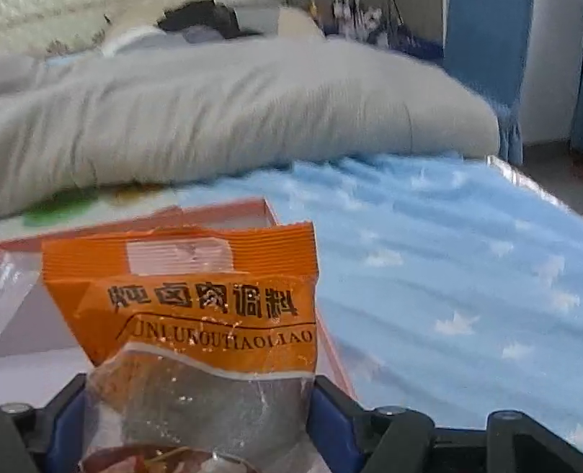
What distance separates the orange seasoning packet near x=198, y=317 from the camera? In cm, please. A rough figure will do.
13 cm.
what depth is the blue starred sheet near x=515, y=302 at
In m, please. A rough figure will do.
0.47 m.
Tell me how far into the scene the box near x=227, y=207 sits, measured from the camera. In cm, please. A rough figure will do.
41 cm.
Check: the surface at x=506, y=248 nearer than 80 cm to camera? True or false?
True.
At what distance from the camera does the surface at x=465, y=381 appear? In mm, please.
391 mm.
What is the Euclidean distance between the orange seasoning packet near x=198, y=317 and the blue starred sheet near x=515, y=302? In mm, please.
412 mm.
